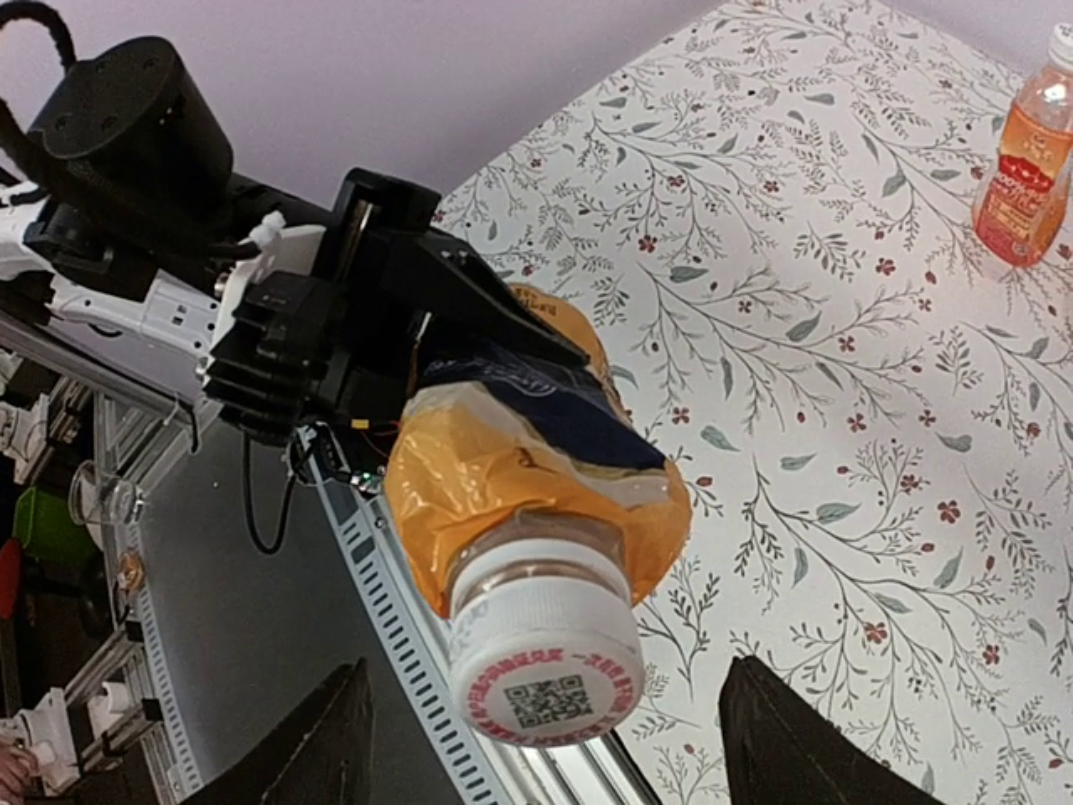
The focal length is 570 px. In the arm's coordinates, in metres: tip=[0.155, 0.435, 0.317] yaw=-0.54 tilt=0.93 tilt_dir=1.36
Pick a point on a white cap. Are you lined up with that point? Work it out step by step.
White cap: pixel (545, 646)
Where the gripper would land if lowered straight down: (546, 692)
Gap right in the picture ≈ 0.012 m
Gap up in the picture ≈ 0.009 m
Picture right, in the arm's axes = (cos(yaw), sin(yaw)) = (cos(-0.54), sin(-0.54)) = (0.858, -0.514)
Picture up, in the arm's axes = (-sin(yaw), cos(yaw)) = (0.514, 0.858)
Move = gap right · picture right + gap up · picture up = 0.012 · (0.858, -0.514) + 0.009 · (0.514, 0.858) = (0.015, 0.002) m
New position = tip + move = (0.155, 0.435) + (0.015, 0.002) = (0.170, 0.437) m
Length of the move = √(0.015² + 0.002²) = 0.015 m
Lined up (within 0.02 m)? 0.015 < 0.02, so yes
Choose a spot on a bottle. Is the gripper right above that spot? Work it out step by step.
Bottle: pixel (542, 519)
Where the gripper would land if lowered straight down: (546, 692)
Gap right in the picture ≈ 0.006 m
Gap up in the picture ≈ 0.029 m
Picture right, in the arm's axes = (cos(yaw), sin(yaw)) = (cos(-0.54), sin(-0.54)) = (0.858, -0.514)
Picture up, in the arm's axes = (-sin(yaw), cos(yaw)) = (0.514, 0.858)
Move = gap right · picture right + gap up · picture up = 0.006 · (0.858, -0.514) + 0.029 · (0.514, 0.858) = (0.020, 0.022) m
New position = tip + move = (0.155, 0.435) + (0.020, 0.022) = (0.175, 0.457) m
Length of the move = √(0.020² + 0.022²) = 0.030 m
Lined up (within 0.02 m)? 0.030 ≥ 0.02, so no
